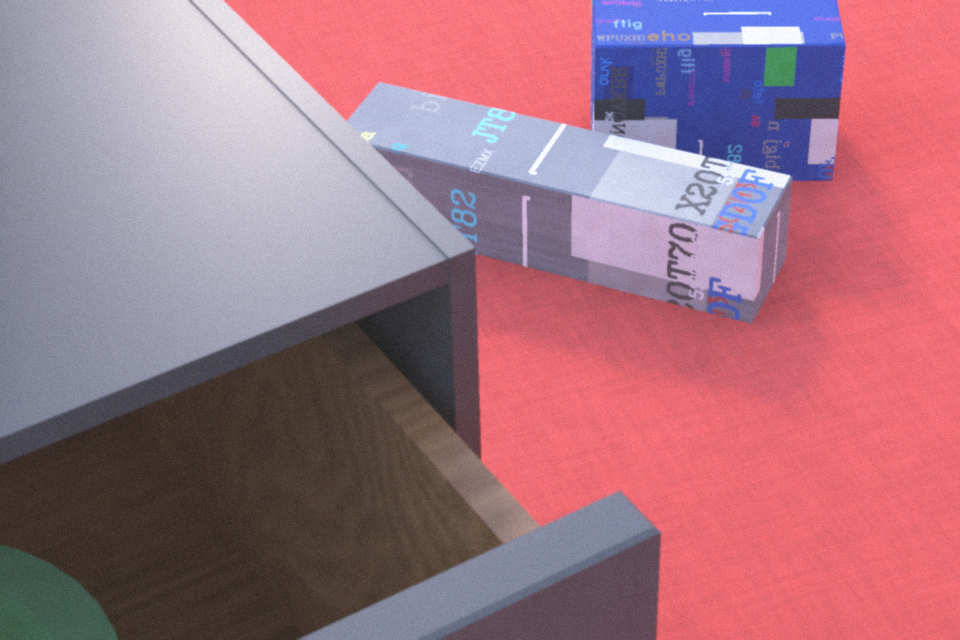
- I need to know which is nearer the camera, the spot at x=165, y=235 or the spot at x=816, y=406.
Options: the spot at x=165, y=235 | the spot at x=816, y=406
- the spot at x=165, y=235
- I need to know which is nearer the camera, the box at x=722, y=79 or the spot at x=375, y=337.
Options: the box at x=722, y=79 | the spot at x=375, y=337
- the spot at x=375, y=337
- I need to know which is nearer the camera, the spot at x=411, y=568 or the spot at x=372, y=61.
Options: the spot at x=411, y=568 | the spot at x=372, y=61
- the spot at x=411, y=568
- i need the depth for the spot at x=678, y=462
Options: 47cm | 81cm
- 81cm
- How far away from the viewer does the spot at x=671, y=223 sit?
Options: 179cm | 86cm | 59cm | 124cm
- 86cm
